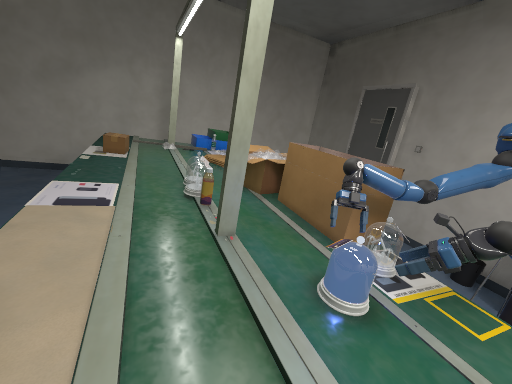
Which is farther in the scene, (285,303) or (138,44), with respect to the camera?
(138,44)

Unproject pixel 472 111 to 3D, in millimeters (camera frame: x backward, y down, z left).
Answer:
(-2719, -895, -2407)

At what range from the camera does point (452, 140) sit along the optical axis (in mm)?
2883

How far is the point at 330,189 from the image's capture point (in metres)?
1.217

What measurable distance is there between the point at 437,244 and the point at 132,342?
77.0 cm

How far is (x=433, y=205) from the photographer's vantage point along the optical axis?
9.982 ft

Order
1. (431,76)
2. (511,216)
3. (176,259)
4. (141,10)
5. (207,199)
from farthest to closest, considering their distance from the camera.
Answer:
(141,10) → (431,76) → (511,216) → (207,199) → (176,259)

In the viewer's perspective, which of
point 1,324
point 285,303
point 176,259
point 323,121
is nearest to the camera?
point 1,324

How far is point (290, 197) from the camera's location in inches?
60.41

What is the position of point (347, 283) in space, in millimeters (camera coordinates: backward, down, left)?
(-713, 267, -267)

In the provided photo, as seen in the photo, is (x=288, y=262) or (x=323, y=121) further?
(x=323, y=121)

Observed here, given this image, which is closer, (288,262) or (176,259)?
(176,259)

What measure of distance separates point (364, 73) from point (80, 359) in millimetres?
4776

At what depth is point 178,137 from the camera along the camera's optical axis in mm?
4261

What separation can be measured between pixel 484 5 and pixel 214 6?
11.364ft

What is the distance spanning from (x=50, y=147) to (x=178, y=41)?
100.90 inches

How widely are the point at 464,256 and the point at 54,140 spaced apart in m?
4.670

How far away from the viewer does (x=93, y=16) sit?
331.9cm

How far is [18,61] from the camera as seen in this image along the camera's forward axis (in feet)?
10.414

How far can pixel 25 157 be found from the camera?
3521mm

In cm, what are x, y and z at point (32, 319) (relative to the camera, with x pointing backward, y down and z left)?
(-52.7, 27.5, 48.2)

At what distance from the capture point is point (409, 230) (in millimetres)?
3299

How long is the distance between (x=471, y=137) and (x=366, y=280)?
118.86 inches
